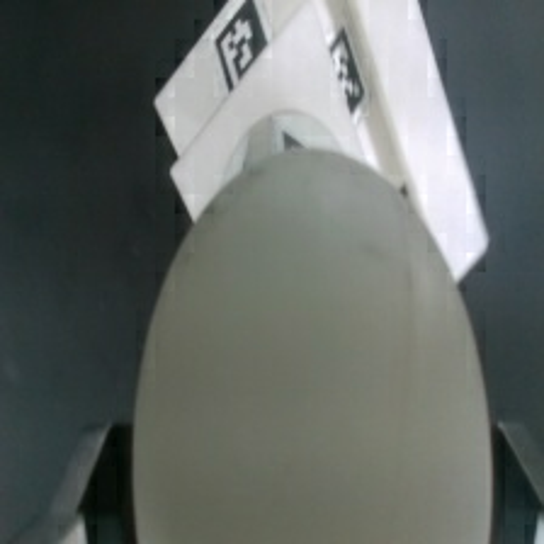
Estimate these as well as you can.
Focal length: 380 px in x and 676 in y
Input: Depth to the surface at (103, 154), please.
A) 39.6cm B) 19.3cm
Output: B
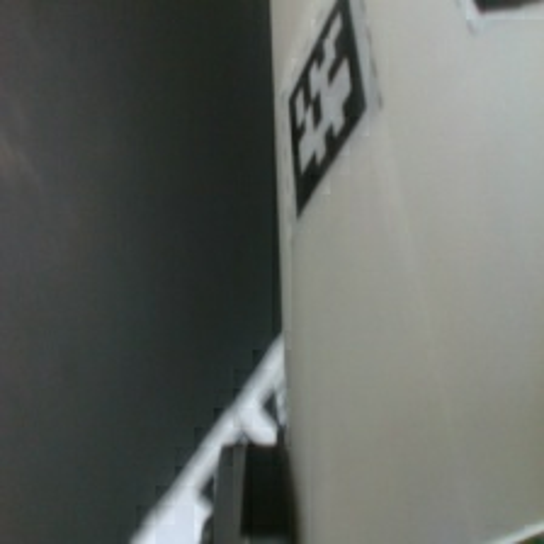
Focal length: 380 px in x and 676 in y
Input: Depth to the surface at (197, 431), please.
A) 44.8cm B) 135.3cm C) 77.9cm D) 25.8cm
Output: D
